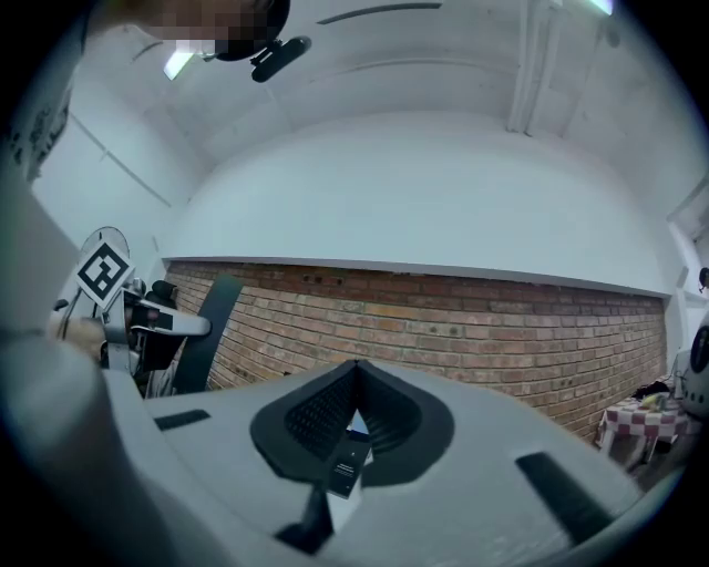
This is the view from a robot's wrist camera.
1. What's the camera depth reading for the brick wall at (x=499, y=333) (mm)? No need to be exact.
558 mm.
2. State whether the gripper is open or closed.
The gripper's fingers look closed at their tips, with a gap between them nearer the base.
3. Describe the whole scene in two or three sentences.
A wide fisheye view looks out over a pale gripper body with dark, textured fingers, toward a room with a brick lower wall and a plain white upper wall. On the left is a device bearing a square black-and-white marker, and on the right is a small table with a red-and-white checked covering. Part of a person, with a pixelated patch, shows at the top left beneath a white ceiling with lights.
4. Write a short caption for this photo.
Fisheye gripper view of a brick-walled room
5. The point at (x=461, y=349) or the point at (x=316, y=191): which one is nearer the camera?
The point at (x=461, y=349).
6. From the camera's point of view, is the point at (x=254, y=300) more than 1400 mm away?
No.
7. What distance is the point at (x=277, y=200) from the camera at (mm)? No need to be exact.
1009 mm.
